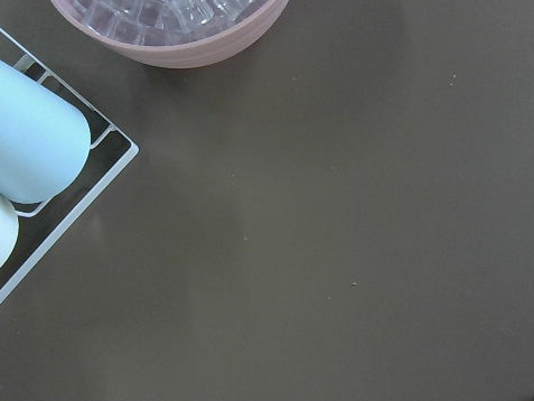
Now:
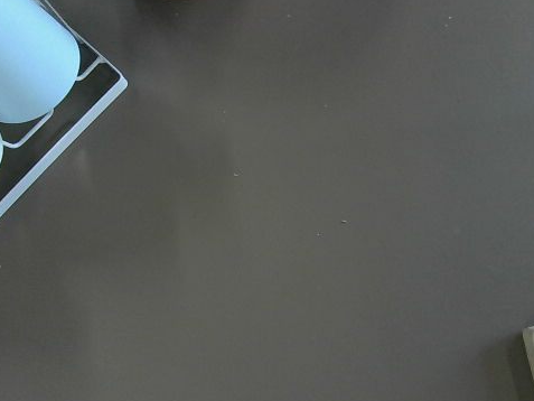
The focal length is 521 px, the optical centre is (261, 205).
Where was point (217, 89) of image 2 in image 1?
[226, 153]
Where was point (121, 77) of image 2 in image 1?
[132, 145]
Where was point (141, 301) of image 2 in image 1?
[155, 367]
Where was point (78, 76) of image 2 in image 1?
[91, 145]
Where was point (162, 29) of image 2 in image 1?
[172, 95]
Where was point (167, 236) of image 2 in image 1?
[179, 301]
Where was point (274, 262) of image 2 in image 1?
[285, 326]
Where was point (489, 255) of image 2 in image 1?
[502, 317]
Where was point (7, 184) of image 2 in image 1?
[24, 252]
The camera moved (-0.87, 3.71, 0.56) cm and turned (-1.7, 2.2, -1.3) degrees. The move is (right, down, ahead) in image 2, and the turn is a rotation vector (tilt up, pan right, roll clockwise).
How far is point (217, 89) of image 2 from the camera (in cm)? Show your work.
Same point in image 1: (226, 153)
Lens distortion: small
With the camera's turn undone = (226, 153) rotated by (1.7, -2.2, 1.3) degrees = (207, 136)
Shift in y = 136 - 89 = 47 px
Pixels from centre = 136 - 205 = -69 px
Depth = (focal length * move down - pixels from centre * move ahead) / shift = (521 * 3.71 - (-69) * 0.56) / 47 = (1932.91 - (-38.64)) / 47 = 1971.55 / 47 = 41.9 cm
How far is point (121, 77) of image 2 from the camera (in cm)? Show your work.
Same point in image 1: (132, 145)
Lens distortion: small
With the camera's turn undone = (132, 145) rotated by (1.7, -2.2, 1.3) degrees = (112, 125)
Shift in y = 125 - 77 = 48 px
Pixels from centre = 125 - 205 = -80 px
Depth = (focal length * move down - pixels from centre * move ahead) / shift = (521 * 3.71 - (-80) * 0.56) / 48 = (1932.91 - (-44.8)) / 48 = 1977.71 / 48 = 41.2 cm
